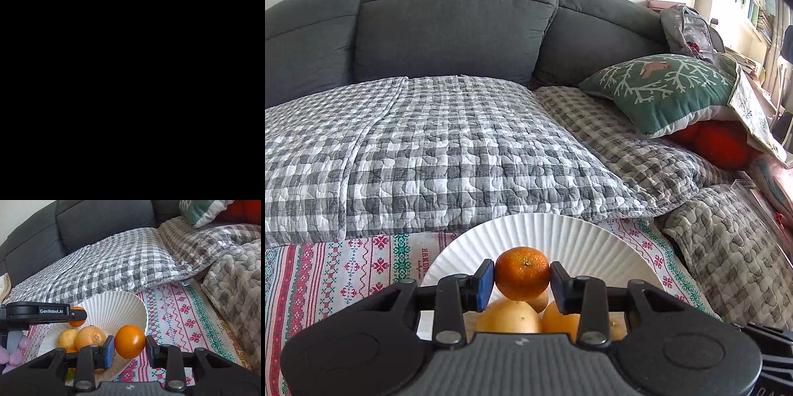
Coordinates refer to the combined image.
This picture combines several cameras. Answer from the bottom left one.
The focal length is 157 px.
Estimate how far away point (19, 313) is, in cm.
13.2
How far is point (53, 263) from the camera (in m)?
0.813
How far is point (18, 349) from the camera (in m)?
0.152
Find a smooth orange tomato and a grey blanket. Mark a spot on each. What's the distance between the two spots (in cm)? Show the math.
Smooth orange tomato: pixel (130, 344), depth ≈ 13.5 cm
Grey blanket: pixel (257, 290), depth ≈ 14.7 cm
Gap across the image ≈ 16.7 cm
Depth gap = 14.7 - 13.5 = 1.2 cm
Distance = √(gap across the image² + depth gap²) = √(16.7² + 1.2²) = 16.7 cm
